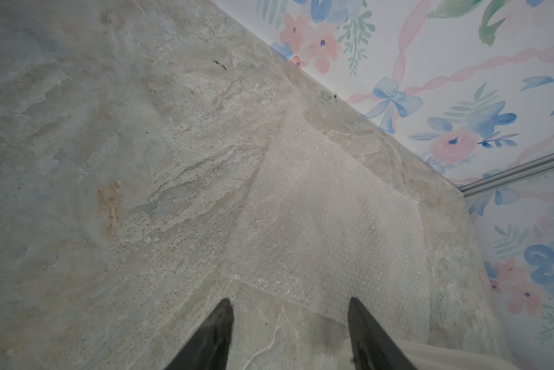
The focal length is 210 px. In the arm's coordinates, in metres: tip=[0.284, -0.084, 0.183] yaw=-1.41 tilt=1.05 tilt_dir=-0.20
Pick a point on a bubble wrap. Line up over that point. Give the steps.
Bubble wrap: pixel (325, 242)
Going straight down, the gripper lands at: (209, 305)
Error right in the image ≈ 0.168 m
Error up in the image ≈ 0.084 m
Image right, in the arm's axes = (cos(yaw), sin(yaw)) = (cos(-1.41), sin(-1.41)) = (0.160, -0.987)
Image up, in the arm's axes = (-sin(yaw), cos(yaw)) = (0.987, 0.160)
Move = error right × image right + error up × image up = 0.168 × (0.160, -0.987) + 0.084 × (0.987, 0.160) = (0.110, -0.152) m
New position = tip + move = (0.284, -0.084) + (0.110, -0.152) = (0.394, -0.236) m
Length of the move = √(0.110² + (-0.152)²) = 0.188 m
Lined up before the move (within 0.02 m)? 0.188 ≥ 0.02, so no
